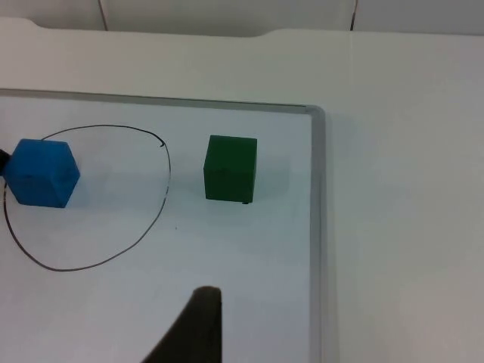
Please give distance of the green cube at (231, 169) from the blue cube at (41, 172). 18.1 centimeters.
